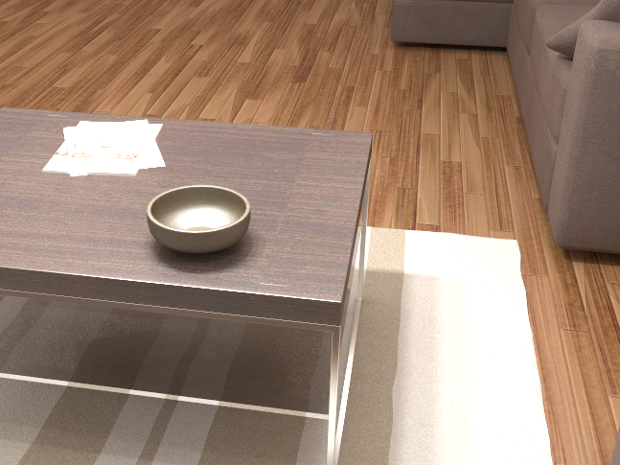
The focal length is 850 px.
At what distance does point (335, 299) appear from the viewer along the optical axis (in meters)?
1.64

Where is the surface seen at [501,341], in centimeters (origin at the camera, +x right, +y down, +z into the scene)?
(54, 31, 248)

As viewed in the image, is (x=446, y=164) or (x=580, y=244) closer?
(x=580, y=244)

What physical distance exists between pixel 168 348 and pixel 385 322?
793mm

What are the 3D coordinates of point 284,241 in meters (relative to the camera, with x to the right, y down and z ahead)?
(-0.06, 0.02, 1.83)

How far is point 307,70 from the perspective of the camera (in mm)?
4585

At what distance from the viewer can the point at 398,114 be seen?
4035 millimetres

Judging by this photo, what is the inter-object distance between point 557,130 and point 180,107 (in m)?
1.85

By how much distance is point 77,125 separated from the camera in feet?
7.80

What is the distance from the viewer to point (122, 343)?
6.47 ft

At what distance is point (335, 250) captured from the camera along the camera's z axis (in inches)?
70.9

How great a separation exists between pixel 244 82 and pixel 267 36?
85 centimetres

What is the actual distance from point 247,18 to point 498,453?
4008 mm

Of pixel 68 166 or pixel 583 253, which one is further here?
pixel 583 253

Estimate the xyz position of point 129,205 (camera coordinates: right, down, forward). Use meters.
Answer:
(-0.42, -0.06, 1.95)

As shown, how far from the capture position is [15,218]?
189 cm

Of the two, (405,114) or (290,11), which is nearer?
(405,114)

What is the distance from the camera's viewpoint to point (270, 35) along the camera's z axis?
5.15 m

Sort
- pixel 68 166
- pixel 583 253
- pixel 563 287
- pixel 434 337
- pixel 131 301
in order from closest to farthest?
1. pixel 131 301
2. pixel 68 166
3. pixel 434 337
4. pixel 563 287
5. pixel 583 253

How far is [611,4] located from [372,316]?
120 centimetres

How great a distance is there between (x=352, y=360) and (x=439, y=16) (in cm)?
295

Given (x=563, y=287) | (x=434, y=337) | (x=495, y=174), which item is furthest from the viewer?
(x=495, y=174)

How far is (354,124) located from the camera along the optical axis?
3918 mm
